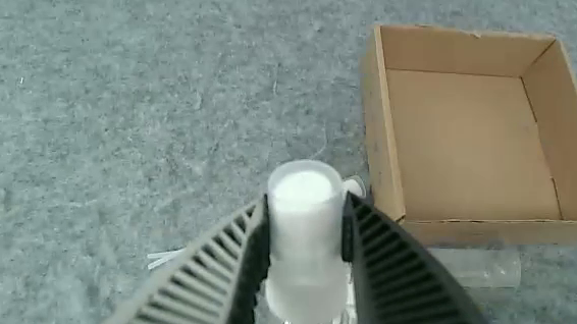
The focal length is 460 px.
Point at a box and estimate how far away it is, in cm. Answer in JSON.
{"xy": [488, 231], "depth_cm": 34.1}
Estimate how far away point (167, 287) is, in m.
0.09
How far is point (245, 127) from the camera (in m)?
0.41
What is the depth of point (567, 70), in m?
0.41
